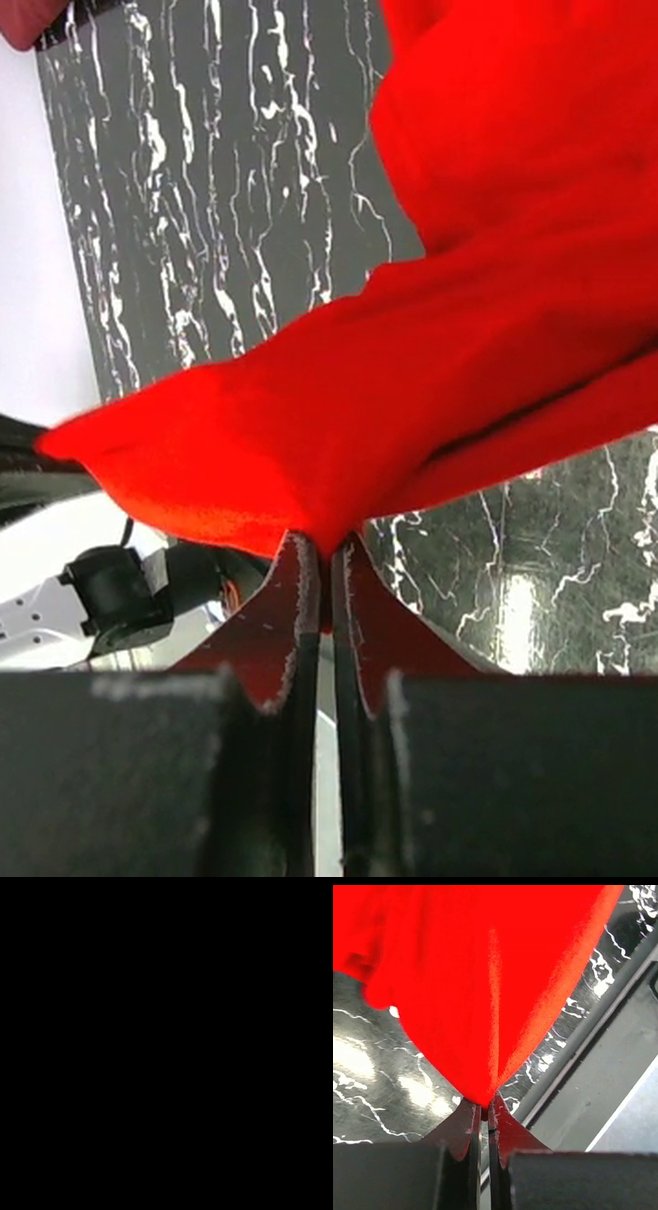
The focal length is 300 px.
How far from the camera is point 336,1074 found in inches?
11.25

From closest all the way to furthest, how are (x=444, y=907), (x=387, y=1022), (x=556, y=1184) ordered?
1. (x=556, y=1184)
2. (x=444, y=907)
3. (x=387, y=1022)

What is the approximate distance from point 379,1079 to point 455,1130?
0.242 m

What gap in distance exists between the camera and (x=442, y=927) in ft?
0.599

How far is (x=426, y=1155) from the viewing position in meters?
0.034

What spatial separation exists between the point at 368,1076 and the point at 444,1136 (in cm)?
24.5

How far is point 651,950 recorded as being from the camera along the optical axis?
1.335 ft

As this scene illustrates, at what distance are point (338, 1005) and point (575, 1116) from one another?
1.114 ft

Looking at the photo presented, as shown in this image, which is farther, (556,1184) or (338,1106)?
(338,1106)

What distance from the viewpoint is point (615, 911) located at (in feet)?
1.191

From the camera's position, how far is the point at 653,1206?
0.030 m

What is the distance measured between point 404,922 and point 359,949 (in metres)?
0.050

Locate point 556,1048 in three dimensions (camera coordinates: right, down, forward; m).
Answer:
(0.079, 0.002, 0.388)

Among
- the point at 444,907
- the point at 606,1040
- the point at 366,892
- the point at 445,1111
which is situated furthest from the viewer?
the point at 606,1040

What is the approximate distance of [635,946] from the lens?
1.291ft

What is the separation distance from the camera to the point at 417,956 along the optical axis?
20.3 cm

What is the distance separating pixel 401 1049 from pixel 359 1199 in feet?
0.947

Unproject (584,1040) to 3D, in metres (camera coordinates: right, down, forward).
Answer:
(0.120, -0.009, 0.405)

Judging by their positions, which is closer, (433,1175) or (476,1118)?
(433,1175)

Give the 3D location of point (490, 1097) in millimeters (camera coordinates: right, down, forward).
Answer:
(-2, 21, 126)

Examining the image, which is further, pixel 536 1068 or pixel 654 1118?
pixel 654 1118

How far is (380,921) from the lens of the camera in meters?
0.228

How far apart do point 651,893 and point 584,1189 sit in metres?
0.446
